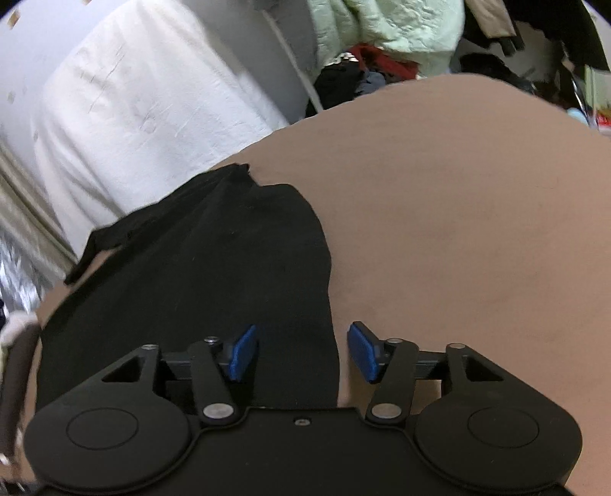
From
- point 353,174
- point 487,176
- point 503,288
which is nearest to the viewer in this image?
point 503,288

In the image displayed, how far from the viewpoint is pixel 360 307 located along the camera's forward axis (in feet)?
0.51

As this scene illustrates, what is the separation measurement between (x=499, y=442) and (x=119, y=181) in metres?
0.81

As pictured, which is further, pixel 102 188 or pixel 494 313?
pixel 102 188

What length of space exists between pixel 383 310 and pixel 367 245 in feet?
0.17

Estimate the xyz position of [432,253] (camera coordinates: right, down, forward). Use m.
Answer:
(0.077, -0.009, 0.156)

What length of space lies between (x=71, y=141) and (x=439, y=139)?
853 mm

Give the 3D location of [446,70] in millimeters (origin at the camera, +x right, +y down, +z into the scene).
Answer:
(438, -591, 633)

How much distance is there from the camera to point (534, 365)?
0.09 metres

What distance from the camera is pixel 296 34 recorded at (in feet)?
2.02

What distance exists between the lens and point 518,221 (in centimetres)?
13.7

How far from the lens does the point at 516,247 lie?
0.13 m

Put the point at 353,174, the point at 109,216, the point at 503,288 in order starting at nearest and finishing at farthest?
the point at 503,288, the point at 353,174, the point at 109,216

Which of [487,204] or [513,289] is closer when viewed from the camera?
[513,289]

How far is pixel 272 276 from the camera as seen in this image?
186 mm

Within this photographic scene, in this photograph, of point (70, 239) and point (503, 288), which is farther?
point (70, 239)

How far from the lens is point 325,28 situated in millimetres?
594

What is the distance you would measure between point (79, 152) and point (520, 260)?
2.947ft

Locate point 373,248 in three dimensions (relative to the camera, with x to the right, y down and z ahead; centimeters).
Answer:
(4.7, -1.2, 18.0)

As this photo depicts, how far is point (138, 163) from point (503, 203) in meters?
0.75

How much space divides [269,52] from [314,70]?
0.480 feet

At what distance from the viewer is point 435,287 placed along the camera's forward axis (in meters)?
0.14

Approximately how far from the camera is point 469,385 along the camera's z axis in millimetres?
62
